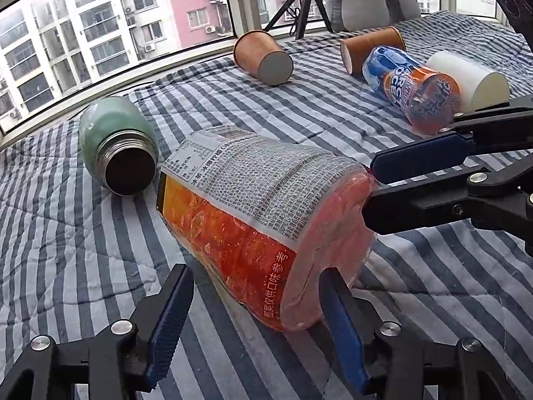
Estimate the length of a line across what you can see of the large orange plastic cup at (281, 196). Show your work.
True size ≈ 7.1 cm
Edges: (213, 273), (323, 150)
Size in the image = √((323 - 213)² + (273 - 150)²) = 165 px
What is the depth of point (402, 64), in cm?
25.9
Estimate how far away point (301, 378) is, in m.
0.12
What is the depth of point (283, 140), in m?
0.29
